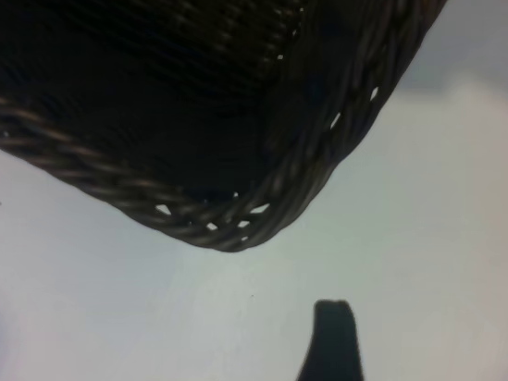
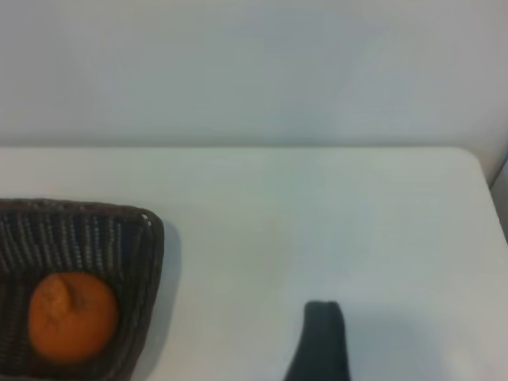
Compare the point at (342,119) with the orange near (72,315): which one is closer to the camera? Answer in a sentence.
Of the point at (342,119) and the orange near (72,315), the shallower in depth is the orange near (72,315).
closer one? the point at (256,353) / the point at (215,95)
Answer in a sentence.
Of the point at (256,353) and the point at (215,95), nearest the camera position is the point at (256,353).
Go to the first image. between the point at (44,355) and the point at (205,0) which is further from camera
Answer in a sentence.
Given the point at (44,355) and the point at (205,0), the farther one from the lens is the point at (44,355).
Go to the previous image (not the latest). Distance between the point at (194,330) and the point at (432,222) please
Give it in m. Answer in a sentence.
The distance separating the point at (194,330) and the point at (432,222) is roughly 0.160 m.
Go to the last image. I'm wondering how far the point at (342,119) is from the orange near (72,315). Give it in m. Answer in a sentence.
The distance separating the orange near (72,315) and the point at (342,119) is roughly 0.435 m.
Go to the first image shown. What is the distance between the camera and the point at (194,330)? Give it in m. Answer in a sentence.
The point at (194,330) sits 0.301 m from the camera.
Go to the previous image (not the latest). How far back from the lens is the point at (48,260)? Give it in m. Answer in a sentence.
Relative to the camera, the point at (48,260) sits at a depth of 0.308 m.
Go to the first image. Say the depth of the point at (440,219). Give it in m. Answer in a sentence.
Along the camera's viewing axis, the point at (440,219) is 0.278 m out.
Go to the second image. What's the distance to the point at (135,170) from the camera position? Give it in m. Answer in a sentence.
The estimated depth of the point at (135,170) from the camera is 0.718 m.
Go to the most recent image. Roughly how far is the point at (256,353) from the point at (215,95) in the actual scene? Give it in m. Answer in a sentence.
The actual distance between the point at (256,353) and the point at (215,95) is close to 0.345 m.
